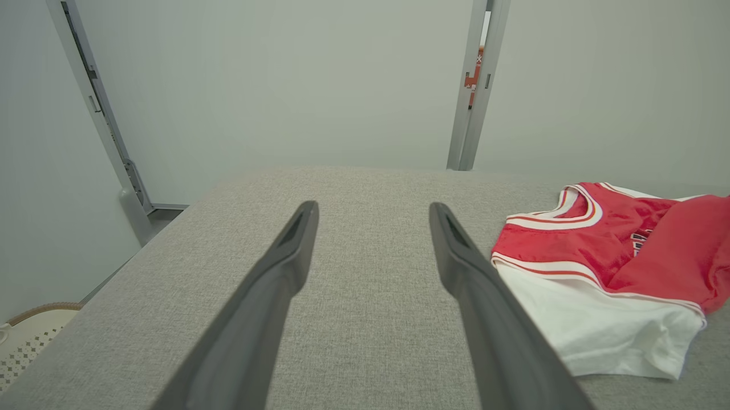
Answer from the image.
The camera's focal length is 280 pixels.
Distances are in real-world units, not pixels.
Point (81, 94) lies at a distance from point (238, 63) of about 32.8 centimetres.
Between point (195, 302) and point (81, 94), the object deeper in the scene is point (81, 94).
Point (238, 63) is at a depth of 69.3 centimetres.
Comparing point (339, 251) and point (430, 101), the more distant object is point (430, 101).
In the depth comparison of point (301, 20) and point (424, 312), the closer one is point (424, 312).
